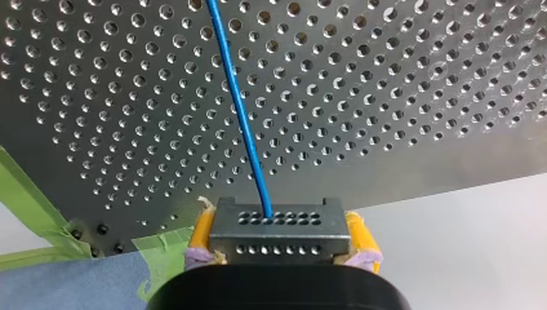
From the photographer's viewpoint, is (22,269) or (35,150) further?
(22,269)

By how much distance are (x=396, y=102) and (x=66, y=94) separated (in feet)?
0.789

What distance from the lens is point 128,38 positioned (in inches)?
10.06

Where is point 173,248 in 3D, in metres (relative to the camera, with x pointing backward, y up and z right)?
(-0.380, -0.081, -0.099)

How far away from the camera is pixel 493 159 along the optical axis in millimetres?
316

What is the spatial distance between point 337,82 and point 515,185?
0.194 metres

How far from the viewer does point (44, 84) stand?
278 millimetres

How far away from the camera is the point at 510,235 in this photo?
0.387 meters

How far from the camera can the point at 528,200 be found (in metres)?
0.354

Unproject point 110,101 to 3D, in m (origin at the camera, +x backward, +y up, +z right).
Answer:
(-0.292, 0.048, -0.123)

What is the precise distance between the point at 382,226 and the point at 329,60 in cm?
18.8

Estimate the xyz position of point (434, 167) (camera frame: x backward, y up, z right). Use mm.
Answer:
(-324, -1, 132)

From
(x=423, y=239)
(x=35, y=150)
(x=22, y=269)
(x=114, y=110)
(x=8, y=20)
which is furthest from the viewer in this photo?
(x=22, y=269)

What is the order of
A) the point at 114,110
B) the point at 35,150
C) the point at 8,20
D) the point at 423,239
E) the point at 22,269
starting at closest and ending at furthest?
the point at 8,20, the point at 114,110, the point at 35,150, the point at 423,239, the point at 22,269

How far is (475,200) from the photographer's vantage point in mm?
355

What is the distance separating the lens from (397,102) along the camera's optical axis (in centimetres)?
28.3

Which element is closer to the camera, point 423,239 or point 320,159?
point 320,159

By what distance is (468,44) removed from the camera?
255 millimetres

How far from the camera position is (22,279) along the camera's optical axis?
0.482 metres

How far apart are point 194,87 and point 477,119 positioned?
21.3cm

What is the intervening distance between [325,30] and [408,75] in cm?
6.9

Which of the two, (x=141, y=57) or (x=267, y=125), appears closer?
(x=141, y=57)

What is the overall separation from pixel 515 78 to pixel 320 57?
5.35 inches
